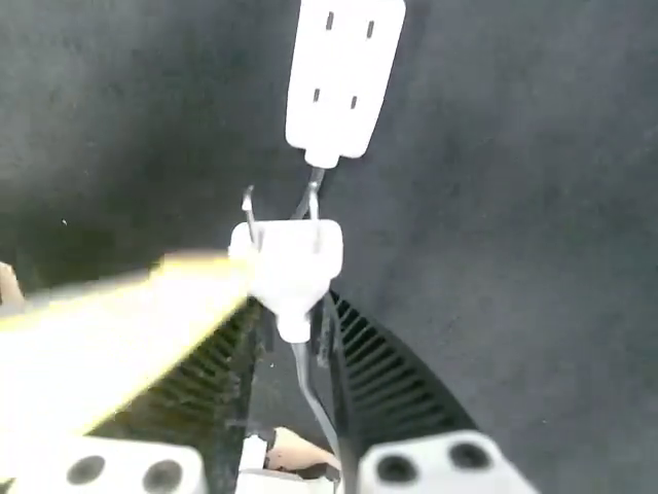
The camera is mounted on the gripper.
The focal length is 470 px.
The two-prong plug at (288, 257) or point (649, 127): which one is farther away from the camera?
Looks like point (649, 127).
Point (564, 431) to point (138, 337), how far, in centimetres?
About 25.5 cm, straight-line.
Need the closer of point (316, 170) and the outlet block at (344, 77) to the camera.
the outlet block at (344, 77)
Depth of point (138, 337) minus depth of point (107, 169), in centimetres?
I'd say -10.8 cm.
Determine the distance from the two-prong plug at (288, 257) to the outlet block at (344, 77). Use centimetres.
That's roughly 6.3 cm.
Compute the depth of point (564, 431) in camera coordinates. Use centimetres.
Estimated at 25.5 cm.
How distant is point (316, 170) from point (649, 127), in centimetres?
It's about 12.1 cm.
